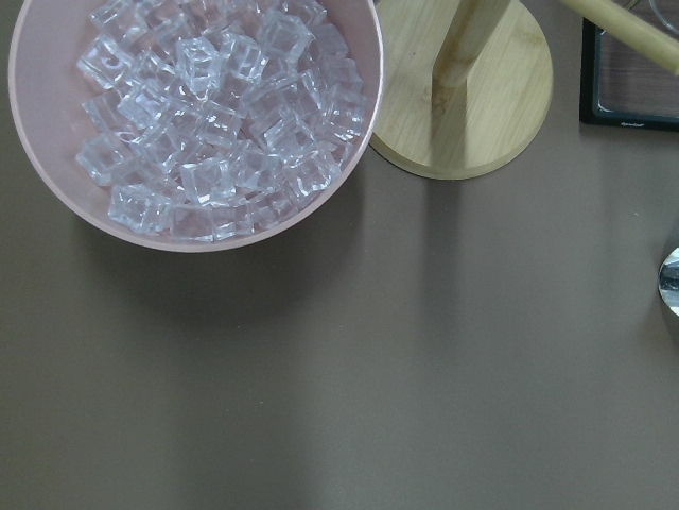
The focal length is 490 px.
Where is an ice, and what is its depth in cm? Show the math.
Position in the image: (104, 151)
Edge pixels: (88, 172), (120, 140)
Span in the image = sqrt((120 - 88)^2 + (172 - 140)^2) = 45 px
True span ≈ 2.7 cm
Distance = focal length * true span / span in the image = 490 * 2.7 / 45 = 29.4 cm
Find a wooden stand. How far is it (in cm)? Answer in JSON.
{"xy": [468, 95], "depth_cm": 35.2}
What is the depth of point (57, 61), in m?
0.28
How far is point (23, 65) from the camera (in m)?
0.26
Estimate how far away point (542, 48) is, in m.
0.36
